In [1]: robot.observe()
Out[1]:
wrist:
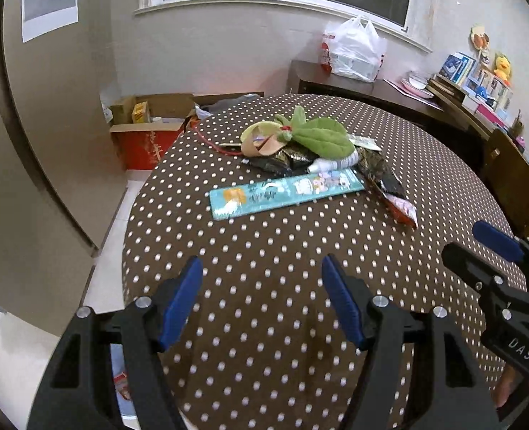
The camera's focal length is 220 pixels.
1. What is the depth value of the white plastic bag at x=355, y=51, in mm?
660 mm
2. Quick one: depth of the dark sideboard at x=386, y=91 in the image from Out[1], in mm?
724 mm
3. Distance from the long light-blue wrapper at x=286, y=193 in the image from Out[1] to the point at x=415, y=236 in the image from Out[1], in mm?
129 mm
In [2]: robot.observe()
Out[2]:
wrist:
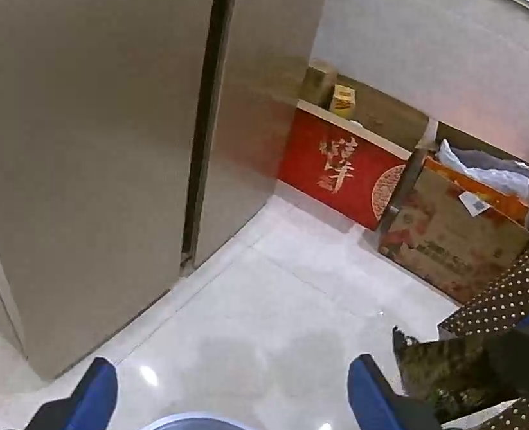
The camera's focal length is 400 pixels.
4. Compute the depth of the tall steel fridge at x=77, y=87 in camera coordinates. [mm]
421 mm
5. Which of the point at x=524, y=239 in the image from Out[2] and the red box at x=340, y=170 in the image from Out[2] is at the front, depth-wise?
The point at x=524, y=239 in the image from Out[2]
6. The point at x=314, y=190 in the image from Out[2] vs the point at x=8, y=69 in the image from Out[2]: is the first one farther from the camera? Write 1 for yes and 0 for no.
1
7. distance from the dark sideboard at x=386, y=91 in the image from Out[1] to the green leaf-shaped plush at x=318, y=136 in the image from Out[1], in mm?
833 mm
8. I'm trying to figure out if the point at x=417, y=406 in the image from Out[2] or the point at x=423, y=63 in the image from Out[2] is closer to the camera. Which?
The point at x=417, y=406 in the image from Out[2]
